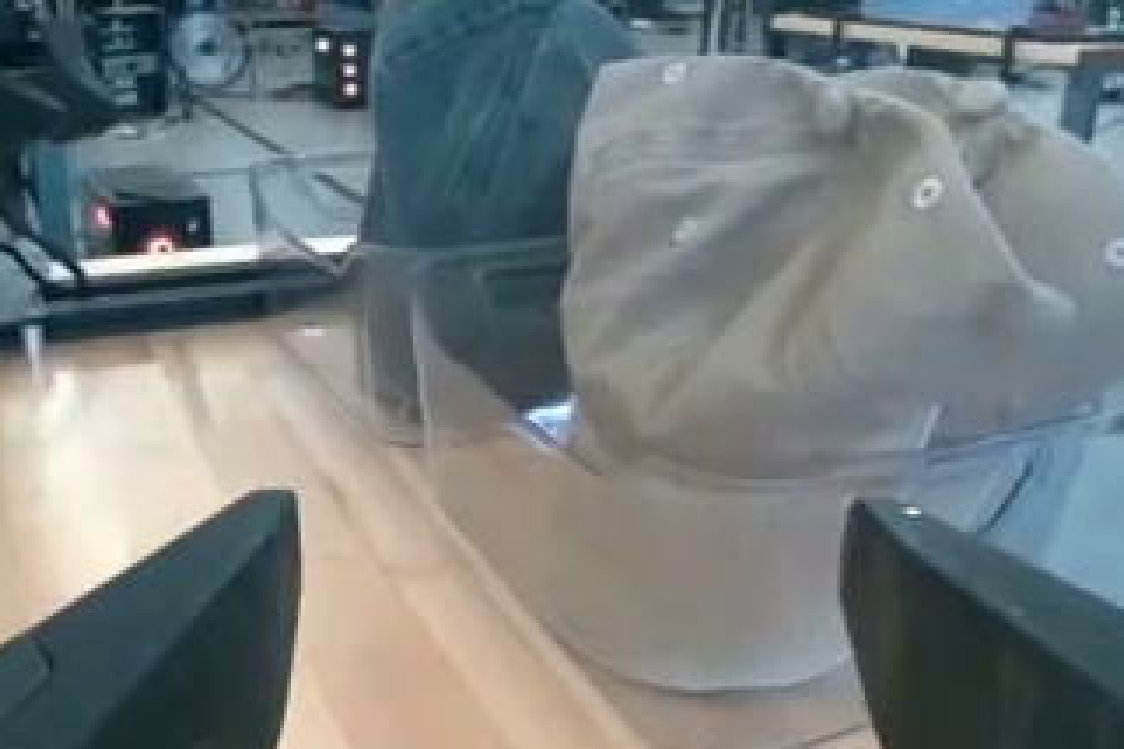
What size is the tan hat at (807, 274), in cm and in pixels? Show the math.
Physical size ~ 15.4 cm
Opposite edges: (572, 255), (1058, 295)
Apparent size = sqrt((1058 - 572)**2 + (295 - 255)**2) = 488 px
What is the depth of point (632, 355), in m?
0.369
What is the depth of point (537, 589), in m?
0.432
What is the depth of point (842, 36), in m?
3.461
